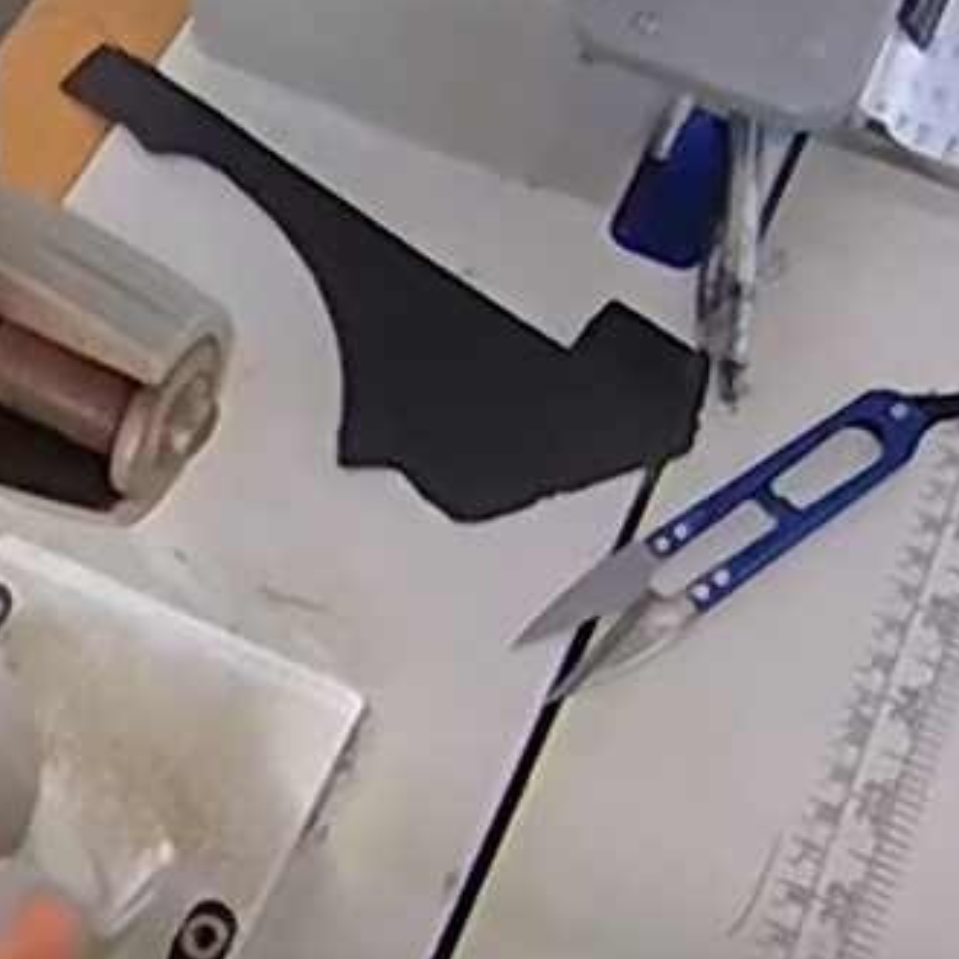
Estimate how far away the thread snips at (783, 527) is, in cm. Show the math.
Edges: (519, 648), (904, 392)
True size ≈ 12.0 cm
Apparent size = √((904 - 519)² + (648 - 392)²) = 462 px
Focal length ≈ 1760 px
Distance from the camera = focal length × true size / apparent size = 1760 × 12.0 / 462 = 45.7 cm
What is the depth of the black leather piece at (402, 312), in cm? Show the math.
Edges: (65, 90), (698, 415)
True size ≈ 19.5 cm
Apparent size = √((698 - 65)² + (415 - 90)²) = 712 px
Distance from the camera = focal length × true size / apparent size = 1760 × 19.5 / 712 = 48.2 cm
